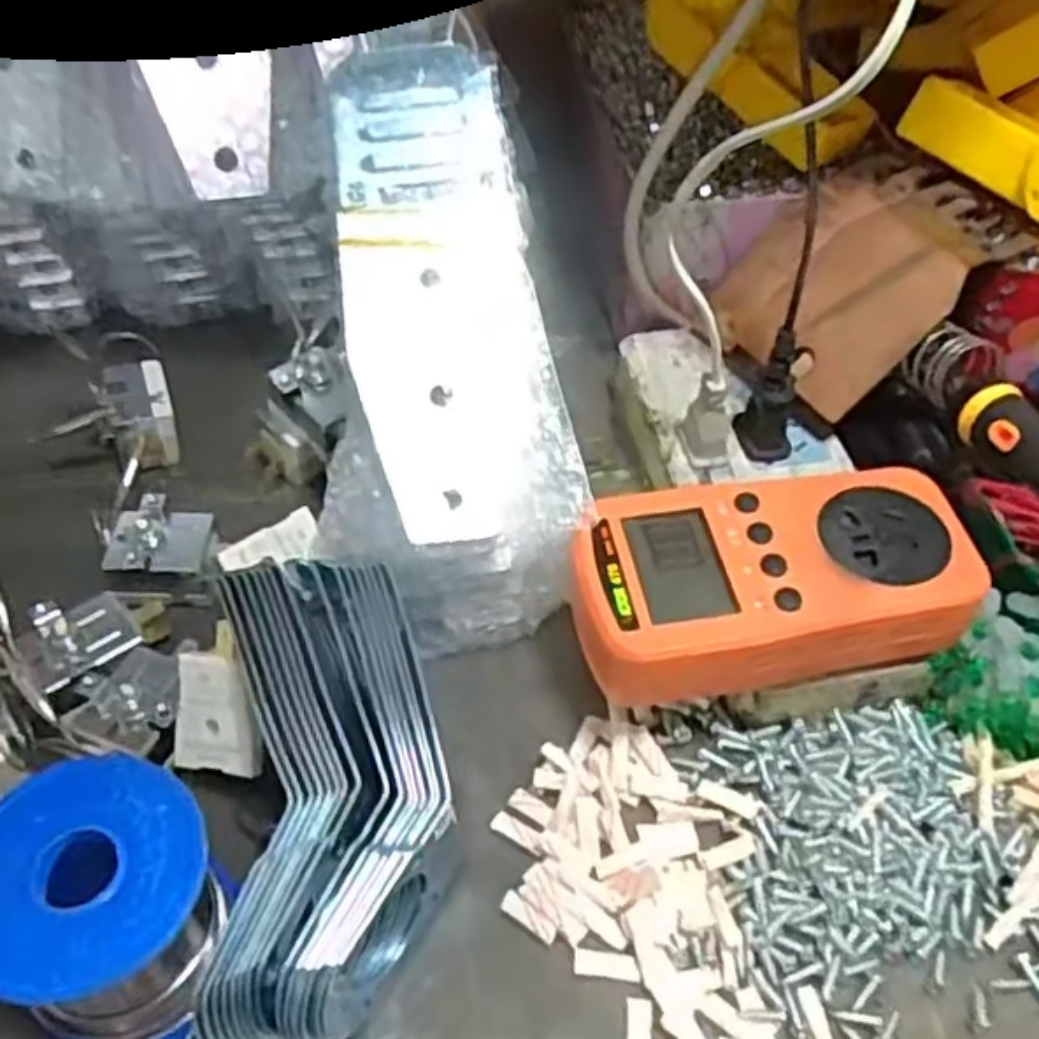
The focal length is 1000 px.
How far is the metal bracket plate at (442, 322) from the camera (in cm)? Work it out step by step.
Edge pixels: (386, 46), (493, 538)
Real size ≈ 16.8 cm
Size in pixels = √((493 - 386)² + (538 - 46)²) = 504 px
Depth = focal length · real size / size in pixels = 1000 · 16.8 / 504 = 33.3 cm
